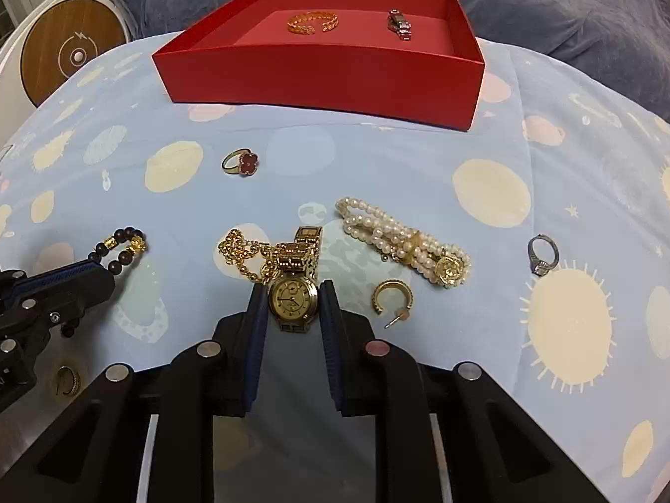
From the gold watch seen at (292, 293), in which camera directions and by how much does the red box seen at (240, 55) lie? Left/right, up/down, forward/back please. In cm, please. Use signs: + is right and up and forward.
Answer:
-3.5, +13.8, +6.2
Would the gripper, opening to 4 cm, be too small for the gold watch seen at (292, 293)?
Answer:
no
